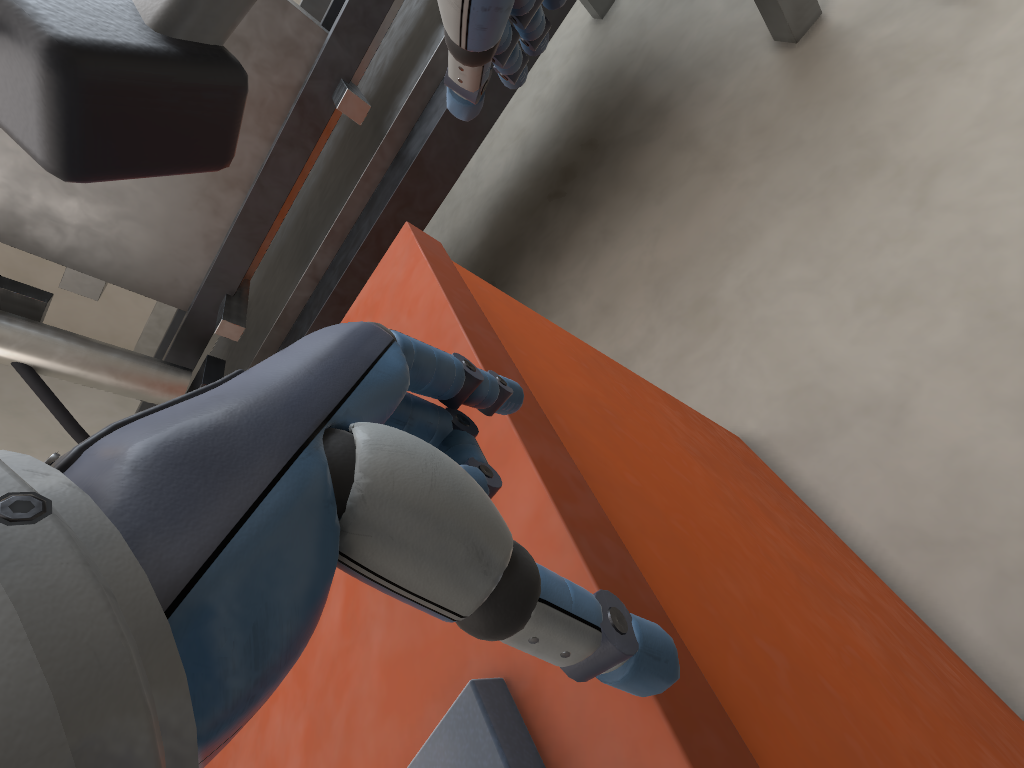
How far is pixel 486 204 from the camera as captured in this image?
2416 millimetres

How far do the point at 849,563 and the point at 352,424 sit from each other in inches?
36.41

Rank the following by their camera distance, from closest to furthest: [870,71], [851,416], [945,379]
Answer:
[945,379], [851,416], [870,71]

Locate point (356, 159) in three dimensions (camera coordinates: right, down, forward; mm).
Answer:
(-457, -660, 1423)

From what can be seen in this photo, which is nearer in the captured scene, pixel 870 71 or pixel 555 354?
pixel 555 354

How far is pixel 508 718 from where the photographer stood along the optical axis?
21.8 cm

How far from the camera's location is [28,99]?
55mm

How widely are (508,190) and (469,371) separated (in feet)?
7.66

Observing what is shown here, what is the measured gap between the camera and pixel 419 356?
0.428 feet

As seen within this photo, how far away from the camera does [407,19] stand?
1.56 m

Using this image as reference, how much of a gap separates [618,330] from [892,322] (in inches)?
26.87

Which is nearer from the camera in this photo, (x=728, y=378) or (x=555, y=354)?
(x=555, y=354)

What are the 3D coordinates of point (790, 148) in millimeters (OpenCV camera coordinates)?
(731, -618, 1271)

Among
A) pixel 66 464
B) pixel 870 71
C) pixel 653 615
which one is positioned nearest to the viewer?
pixel 66 464

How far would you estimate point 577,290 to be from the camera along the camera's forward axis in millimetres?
1698

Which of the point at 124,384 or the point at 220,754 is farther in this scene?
the point at 124,384

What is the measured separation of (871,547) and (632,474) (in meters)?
0.75

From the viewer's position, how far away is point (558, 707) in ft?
0.70

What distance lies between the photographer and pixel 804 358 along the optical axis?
3.509 feet

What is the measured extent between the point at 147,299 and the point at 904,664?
3.83 m

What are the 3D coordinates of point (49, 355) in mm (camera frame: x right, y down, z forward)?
(-1084, -67, 1134)

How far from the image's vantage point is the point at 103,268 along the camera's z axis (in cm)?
127.6

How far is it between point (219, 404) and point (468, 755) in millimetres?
215
